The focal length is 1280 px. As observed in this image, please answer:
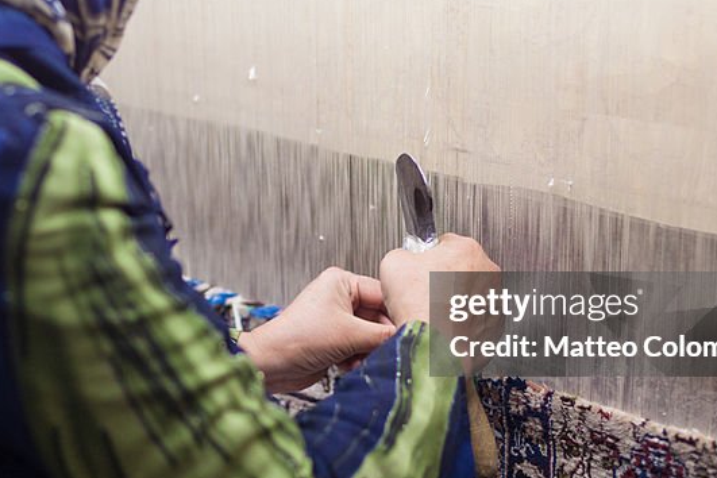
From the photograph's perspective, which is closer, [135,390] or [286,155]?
[135,390]

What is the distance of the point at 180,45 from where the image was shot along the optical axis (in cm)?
140

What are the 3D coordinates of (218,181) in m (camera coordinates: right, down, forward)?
(-0.16, -0.06, 1.42)

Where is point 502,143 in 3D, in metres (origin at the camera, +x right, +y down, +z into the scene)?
(0.13, -0.09, 1.15)

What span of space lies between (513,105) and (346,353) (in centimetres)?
27

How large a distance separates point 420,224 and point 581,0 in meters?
0.25

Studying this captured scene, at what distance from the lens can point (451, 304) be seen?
3.57 ft

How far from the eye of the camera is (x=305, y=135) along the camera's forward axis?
131cm

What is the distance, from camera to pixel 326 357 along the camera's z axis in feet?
3.91

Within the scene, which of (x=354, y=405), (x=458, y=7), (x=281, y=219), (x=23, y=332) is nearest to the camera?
(x=23, y=332)

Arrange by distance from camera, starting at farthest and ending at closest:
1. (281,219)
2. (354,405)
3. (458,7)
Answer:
(281,219)
(458,7)
(354,405)

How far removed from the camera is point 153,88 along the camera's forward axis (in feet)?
4.75

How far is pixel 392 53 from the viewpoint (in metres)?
1.21

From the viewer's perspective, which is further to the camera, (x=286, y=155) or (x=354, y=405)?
(x=286, y=155)

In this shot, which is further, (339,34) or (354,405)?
(339,34)

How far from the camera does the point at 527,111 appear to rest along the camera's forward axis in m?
1.12

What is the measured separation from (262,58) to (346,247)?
0.22 meters

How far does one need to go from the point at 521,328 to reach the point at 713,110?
278 mm

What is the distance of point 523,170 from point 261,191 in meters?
0.35

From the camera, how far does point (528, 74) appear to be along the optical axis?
3.64 feet

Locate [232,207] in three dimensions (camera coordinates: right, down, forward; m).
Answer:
(-0.14, -0.04, 1.41)

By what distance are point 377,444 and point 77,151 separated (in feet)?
1.00

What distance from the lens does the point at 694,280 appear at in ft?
3.47
